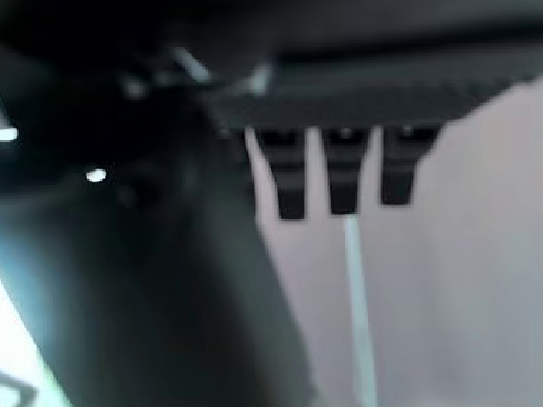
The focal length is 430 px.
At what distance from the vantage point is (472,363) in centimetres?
106.9

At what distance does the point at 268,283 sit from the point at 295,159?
0.040 m

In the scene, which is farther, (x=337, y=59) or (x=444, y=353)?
(x=444, y=353)

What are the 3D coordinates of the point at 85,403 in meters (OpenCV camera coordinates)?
(-0.030, 0.033, 0.076)

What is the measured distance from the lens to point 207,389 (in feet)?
0.243

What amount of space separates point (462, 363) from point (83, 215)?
122.0cm

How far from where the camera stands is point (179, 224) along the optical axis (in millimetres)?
66

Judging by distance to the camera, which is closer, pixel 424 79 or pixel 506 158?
pixel 424 79

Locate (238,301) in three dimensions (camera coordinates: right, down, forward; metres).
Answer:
(-0.005, 0.016, 0.073)

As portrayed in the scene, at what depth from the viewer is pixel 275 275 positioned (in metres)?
0.082

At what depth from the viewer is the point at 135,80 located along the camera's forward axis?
0.067m

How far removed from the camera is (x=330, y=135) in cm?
9.8

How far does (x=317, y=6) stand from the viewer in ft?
0.192

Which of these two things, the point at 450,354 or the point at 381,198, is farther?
the point at 450,354

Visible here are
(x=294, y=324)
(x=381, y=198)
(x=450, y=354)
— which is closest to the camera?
(x=294, y=324)

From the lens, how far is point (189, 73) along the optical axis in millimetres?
65

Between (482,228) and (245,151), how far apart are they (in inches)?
47.29

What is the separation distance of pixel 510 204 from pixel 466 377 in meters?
0.489

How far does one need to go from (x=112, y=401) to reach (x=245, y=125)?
0.052 metres

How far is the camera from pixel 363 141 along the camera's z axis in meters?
0.101

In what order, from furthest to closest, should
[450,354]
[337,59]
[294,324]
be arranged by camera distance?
[450,354] → [294,324] → [337,59]

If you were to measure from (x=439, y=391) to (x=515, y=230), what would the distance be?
488 mm

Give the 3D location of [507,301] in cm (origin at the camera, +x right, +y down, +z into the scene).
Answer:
(63.3, 26.4, 107.3)
